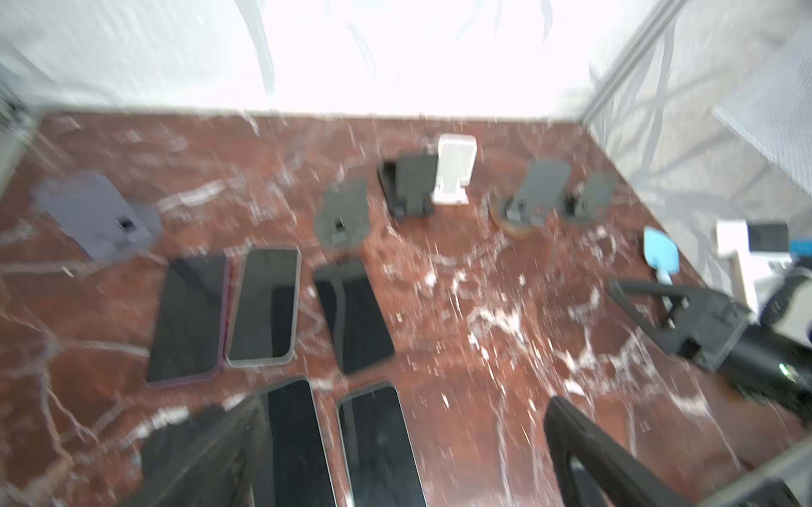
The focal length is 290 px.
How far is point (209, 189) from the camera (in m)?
0.43
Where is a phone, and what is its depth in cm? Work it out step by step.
Pixel: (263, 323)
Edge pixels: (258, 365), (270, 247)
Size in the image = √((270 - 258)² + (365 - 247)²) = 119 px
Actual size ≈ 14.3 cm
Depth = focal length · actual size / size in the image = 290 · 14.3 / 119 = 34.8 cm
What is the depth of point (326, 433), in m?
0.31
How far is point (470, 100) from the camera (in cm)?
68.6
